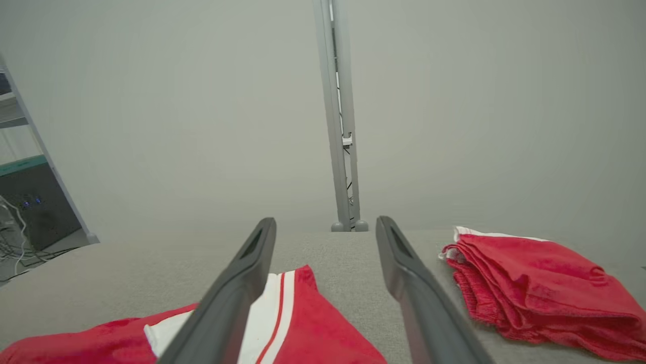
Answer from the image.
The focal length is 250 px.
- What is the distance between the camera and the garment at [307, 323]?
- Close to 0.231 m.
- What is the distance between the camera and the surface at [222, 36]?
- Close to 0.609 m.
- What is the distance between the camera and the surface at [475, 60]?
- Close to 0.549 m.
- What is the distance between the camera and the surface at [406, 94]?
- Close to 0.600 m.
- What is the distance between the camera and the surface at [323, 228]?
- Close to 0.763 m.
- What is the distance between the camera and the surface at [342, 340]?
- Close to 0.222 m.
